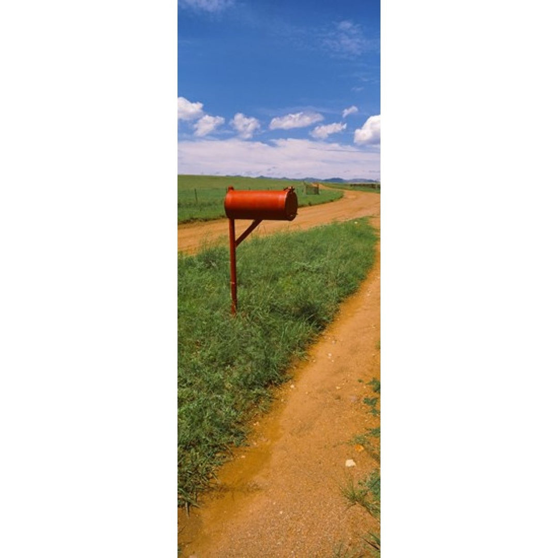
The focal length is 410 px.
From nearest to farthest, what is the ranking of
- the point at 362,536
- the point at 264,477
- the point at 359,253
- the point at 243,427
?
1. the point at 362,536
2. the point at 264,477
3. the point at 243,427
4. the point at 359,253

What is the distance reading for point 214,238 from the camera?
850cm

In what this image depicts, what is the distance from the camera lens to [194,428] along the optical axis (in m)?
2.46

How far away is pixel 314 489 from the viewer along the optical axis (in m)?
2.05

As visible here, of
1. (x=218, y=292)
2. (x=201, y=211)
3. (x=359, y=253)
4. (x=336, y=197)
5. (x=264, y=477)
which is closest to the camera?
(x=264, y=477)

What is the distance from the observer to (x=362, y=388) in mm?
3041

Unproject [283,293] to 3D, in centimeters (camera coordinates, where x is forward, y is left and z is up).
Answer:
(449, -5, -16)

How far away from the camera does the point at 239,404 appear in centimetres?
275

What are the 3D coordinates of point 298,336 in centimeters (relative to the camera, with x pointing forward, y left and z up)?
(367, -17, -51)

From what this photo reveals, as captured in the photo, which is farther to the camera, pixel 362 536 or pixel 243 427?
pixel 243 427

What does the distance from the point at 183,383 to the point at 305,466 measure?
1.10m

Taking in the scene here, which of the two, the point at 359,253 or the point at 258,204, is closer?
the point at 258,204

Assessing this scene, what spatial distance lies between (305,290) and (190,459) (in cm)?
259

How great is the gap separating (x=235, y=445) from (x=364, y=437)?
2.54 ft

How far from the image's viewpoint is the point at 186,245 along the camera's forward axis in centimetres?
826

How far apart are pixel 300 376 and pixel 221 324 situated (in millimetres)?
852

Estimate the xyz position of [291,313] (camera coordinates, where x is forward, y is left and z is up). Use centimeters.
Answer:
(411, -13, -35)

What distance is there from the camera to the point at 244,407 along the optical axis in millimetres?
2736

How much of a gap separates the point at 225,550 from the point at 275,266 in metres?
3.91

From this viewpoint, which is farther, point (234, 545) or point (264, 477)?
point (264, 477)

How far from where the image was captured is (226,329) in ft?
11.6

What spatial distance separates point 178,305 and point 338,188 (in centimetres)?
4113

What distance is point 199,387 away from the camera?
2.86 m
